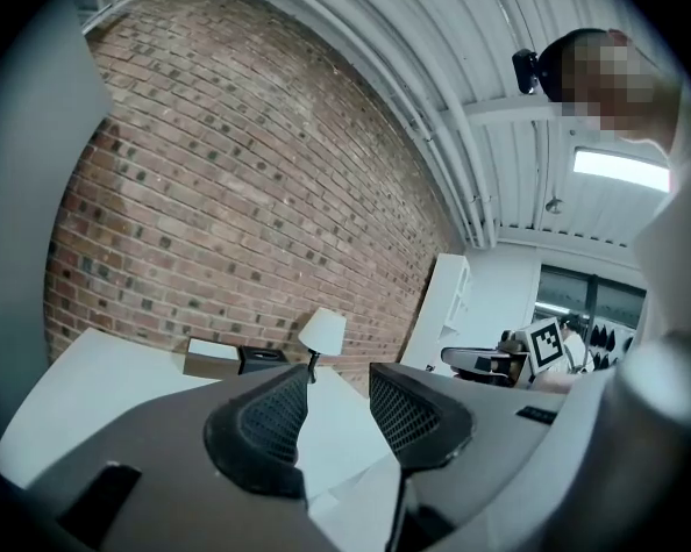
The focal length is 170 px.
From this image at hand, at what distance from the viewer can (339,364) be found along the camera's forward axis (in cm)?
109.7

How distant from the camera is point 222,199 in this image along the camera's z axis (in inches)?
21.21

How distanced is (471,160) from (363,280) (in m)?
1.366

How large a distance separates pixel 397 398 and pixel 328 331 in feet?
2.362

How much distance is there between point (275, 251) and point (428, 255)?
4.877 ft

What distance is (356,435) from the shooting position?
516mm

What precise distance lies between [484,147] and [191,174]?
2323 mm

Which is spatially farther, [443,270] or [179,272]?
[443,270]

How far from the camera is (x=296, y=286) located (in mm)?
807

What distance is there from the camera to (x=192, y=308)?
0.527 meters

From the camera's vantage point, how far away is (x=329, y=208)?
33.45 inches

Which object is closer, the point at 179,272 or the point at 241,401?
the point at 241,401

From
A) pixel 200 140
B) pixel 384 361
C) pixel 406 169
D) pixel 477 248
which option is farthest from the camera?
pixel 477 248

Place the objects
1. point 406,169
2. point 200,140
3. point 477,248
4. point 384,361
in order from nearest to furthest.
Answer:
point 200,140 < point 406,169 < point 384,361 < point 477,248

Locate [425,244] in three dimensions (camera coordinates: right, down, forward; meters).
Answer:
(0.758, -0.299, 1.583)

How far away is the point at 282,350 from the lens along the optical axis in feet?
2.654

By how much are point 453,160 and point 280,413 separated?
6.011 ft

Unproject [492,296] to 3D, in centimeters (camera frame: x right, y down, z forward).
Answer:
(210.8, 29.7, 210.0)

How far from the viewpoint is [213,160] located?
48.1 centimetres

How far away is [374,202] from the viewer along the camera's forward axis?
1.044 meters

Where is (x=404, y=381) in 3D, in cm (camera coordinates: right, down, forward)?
(2.8, 5.0, 7.3)

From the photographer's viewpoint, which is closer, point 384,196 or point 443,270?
point 384,196

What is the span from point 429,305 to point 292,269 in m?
1.350
